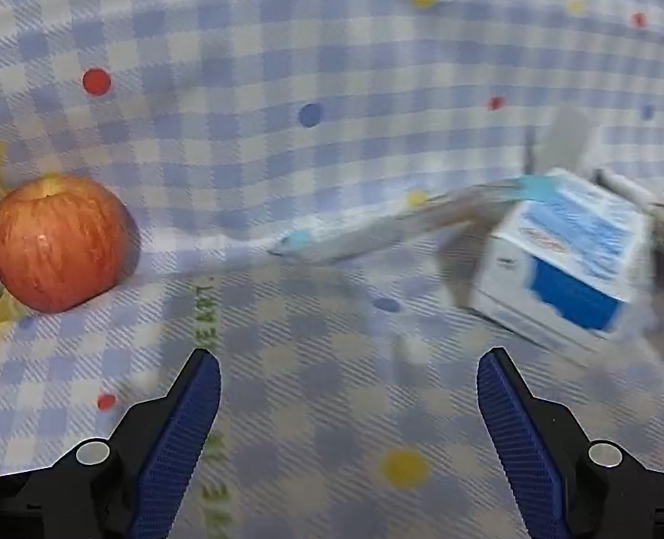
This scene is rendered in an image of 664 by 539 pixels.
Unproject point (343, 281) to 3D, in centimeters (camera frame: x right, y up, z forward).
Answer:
(0.6, -0.6, 24.6)

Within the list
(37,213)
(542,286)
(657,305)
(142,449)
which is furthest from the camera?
(657,305)

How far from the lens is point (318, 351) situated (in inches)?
7.76

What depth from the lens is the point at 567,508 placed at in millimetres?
64

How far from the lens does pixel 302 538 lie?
139 millimetres

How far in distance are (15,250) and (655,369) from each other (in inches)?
12.40

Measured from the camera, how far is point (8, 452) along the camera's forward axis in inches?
6.33

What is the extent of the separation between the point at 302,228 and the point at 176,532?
0.190 metres

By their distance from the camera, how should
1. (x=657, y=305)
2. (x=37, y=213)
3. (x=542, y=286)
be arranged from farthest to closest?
(x=657, y=305) → (x=37, y=213) → (x=542, y=286)

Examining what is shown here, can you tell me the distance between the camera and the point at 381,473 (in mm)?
153

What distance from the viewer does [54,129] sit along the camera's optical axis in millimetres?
210

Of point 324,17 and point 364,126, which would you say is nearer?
point 324,17

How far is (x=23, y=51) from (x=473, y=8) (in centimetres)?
24.3

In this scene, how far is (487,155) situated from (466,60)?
0.074 metres

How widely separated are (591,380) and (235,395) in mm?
151

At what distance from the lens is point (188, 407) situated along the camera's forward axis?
0.095 meters

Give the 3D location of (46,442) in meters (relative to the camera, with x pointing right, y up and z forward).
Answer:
(-0.121, -0.076, 0.167)

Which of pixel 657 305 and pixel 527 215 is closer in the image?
pixel 527 215

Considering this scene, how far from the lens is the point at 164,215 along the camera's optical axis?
266mm

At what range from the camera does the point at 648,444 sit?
154 millimetres

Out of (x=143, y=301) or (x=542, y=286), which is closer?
(x=542, y=286)

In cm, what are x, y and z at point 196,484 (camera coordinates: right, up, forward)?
(-4.9, -7.9, 15.6)

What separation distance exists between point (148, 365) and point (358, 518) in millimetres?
114
